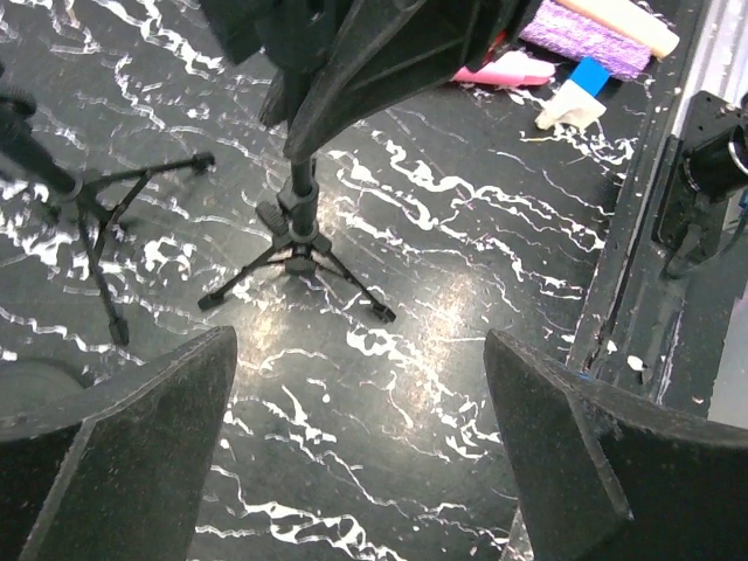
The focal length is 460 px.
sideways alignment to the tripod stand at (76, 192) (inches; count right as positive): -7.7
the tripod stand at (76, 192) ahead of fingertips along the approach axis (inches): 6.5
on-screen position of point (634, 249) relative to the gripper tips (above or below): above
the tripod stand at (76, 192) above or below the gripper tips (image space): above
